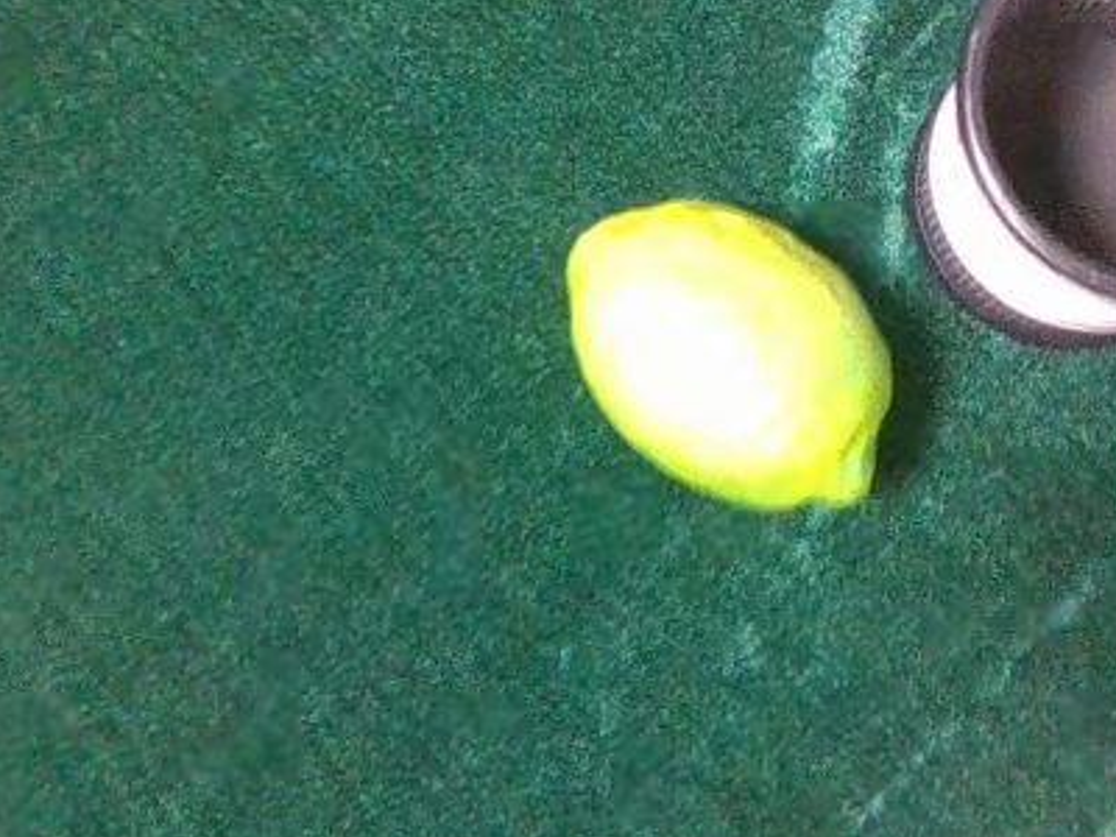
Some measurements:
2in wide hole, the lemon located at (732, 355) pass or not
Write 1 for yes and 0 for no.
0
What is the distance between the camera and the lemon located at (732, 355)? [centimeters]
Estimated at 37.9cm.
